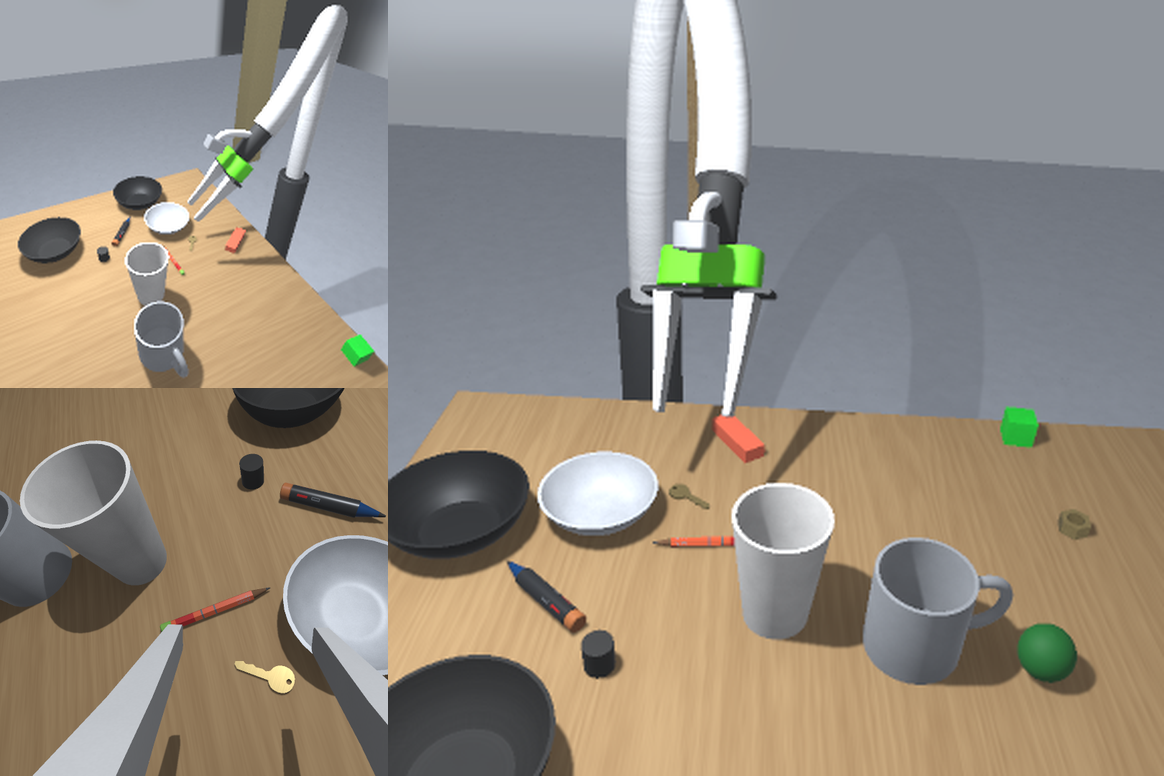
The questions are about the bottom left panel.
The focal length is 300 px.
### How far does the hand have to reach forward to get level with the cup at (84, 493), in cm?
12.3

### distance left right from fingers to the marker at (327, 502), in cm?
right by 8.2

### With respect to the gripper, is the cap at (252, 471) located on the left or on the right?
right

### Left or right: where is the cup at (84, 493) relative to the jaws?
left

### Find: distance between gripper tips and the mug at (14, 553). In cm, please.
21.2

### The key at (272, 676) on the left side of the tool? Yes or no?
no

